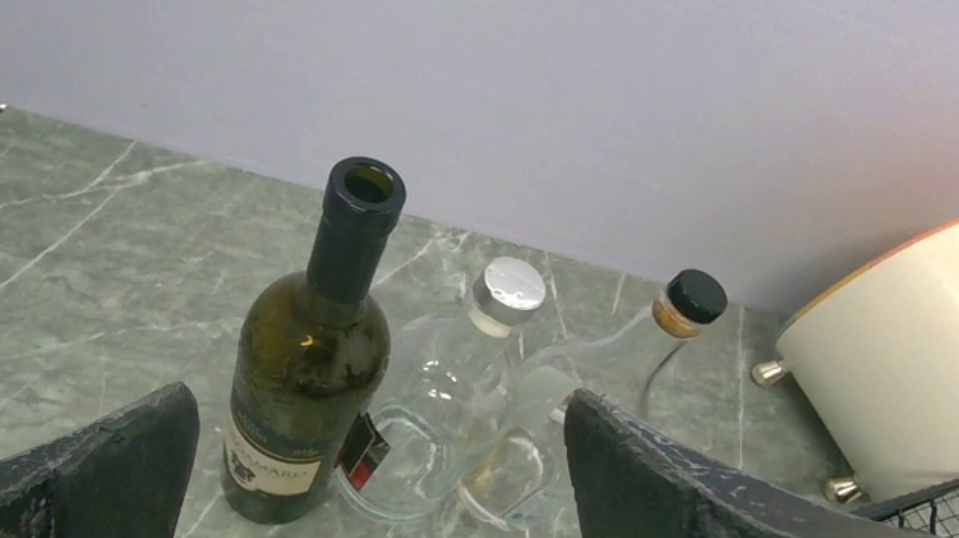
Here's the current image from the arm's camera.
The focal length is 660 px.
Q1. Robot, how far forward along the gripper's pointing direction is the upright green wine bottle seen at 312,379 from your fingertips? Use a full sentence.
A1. For the fingertips to be even with the upright green wine bottle seen at 312,379, the arm must advance 91 mm.

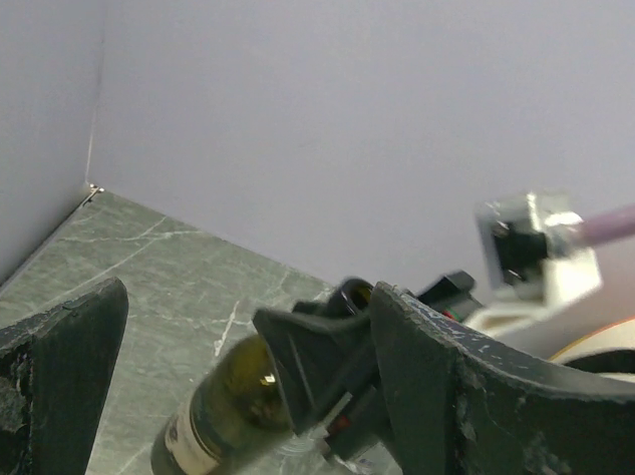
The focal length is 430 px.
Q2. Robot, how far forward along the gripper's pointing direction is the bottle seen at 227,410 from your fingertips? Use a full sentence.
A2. For the fingertips to be even with the bottle seen at 227,410, the arm must advance 12 mm.

